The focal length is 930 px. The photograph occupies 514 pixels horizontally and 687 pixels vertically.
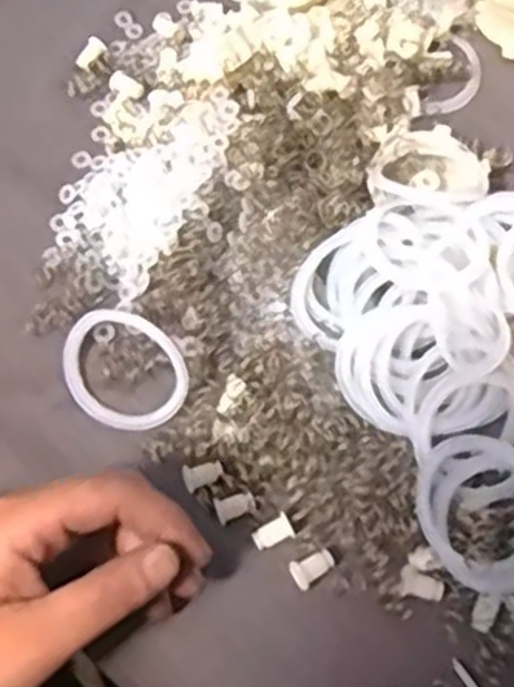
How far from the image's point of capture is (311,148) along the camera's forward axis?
1.389 ft

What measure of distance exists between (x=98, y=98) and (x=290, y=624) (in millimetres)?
263

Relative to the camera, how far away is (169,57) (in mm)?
446

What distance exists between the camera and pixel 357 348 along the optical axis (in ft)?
1.215

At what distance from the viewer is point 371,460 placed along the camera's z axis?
14.78 inches

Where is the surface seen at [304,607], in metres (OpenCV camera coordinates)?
(0.018, 0.099, 0.360)

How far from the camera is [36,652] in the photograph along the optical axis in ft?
1.000

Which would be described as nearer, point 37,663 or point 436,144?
point 37,663

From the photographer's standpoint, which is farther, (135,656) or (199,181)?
(199,181)

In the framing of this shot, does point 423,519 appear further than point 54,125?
No

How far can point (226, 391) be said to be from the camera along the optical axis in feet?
1.280

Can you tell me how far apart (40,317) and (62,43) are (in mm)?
149

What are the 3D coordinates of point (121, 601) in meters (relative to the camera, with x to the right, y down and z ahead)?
(-0.045, 0.084, 0.312)

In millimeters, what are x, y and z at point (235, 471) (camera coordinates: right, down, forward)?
(-9, 51, 381)

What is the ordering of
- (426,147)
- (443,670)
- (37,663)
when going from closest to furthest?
(37,663)
(443,670)
(426,147)

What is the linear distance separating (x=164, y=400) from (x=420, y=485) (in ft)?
0.365

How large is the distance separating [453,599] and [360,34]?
27.0 centimetres

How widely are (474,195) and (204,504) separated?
0.179 meters

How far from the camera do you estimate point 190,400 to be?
0.392 meters

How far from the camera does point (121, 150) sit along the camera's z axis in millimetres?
436

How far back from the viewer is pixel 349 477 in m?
0.372

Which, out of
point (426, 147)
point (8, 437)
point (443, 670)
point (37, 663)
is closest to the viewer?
point (37, 663)

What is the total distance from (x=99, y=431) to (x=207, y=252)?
90 mm
